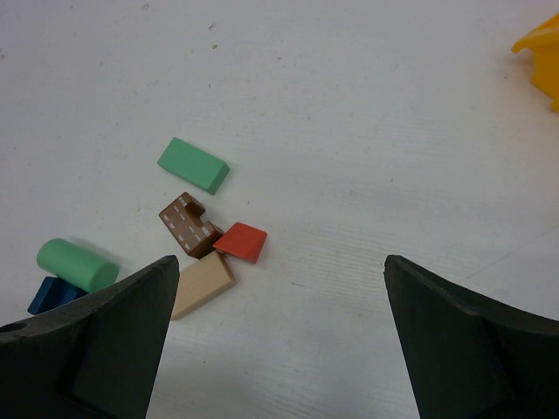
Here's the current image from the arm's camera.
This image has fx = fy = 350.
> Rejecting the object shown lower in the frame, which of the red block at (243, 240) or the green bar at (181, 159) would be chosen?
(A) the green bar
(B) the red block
A
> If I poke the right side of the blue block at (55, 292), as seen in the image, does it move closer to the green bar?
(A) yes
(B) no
B
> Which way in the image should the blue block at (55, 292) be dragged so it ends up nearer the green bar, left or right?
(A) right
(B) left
A
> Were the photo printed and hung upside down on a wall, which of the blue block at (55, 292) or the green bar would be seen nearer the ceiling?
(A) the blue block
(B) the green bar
A
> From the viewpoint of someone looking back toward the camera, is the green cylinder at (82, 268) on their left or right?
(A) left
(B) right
B
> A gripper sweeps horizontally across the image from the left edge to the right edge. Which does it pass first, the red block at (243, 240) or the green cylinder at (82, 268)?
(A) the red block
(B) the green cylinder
B
